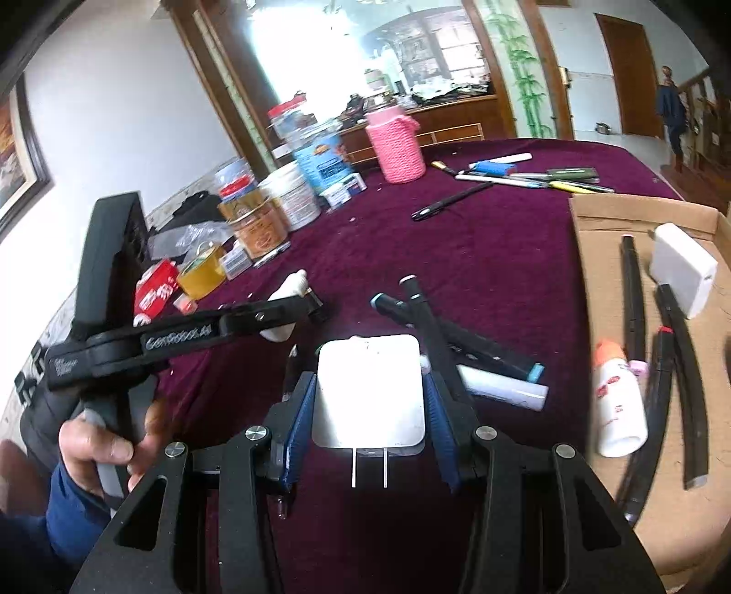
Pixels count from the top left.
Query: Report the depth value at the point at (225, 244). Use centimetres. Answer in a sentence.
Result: From the lens, the point at (225, 244) is about 55.3 centimetres away.
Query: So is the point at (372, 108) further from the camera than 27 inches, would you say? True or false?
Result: False.
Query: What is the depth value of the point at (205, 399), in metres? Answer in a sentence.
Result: In this image, the depth of the point at (205, 399) is roughly 0.233 metres.
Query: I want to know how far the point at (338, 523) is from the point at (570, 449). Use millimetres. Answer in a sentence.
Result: The direct distance between the point at (338, 523) and the point at (570, 449) works out to 123 millimetres.
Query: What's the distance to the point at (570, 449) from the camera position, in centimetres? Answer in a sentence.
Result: The camera is separated from the point at (570, 449) by 6.1 centimetres.
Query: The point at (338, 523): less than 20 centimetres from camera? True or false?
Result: True.
